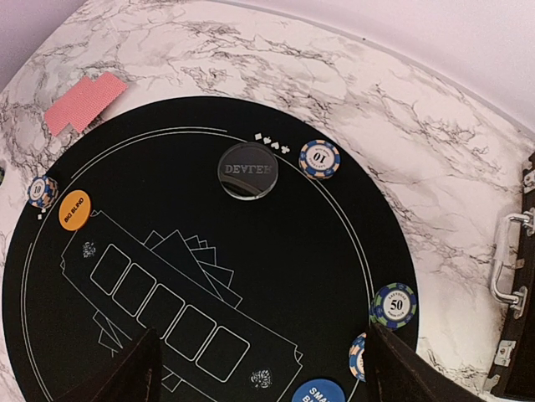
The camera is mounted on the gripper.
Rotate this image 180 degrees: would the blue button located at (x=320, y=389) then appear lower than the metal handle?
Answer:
no
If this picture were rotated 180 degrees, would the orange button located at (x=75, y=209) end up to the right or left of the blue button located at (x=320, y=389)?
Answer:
right
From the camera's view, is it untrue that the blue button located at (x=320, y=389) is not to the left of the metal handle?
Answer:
yes
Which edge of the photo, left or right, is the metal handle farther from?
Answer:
left
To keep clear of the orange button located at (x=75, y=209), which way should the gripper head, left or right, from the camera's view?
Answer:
right
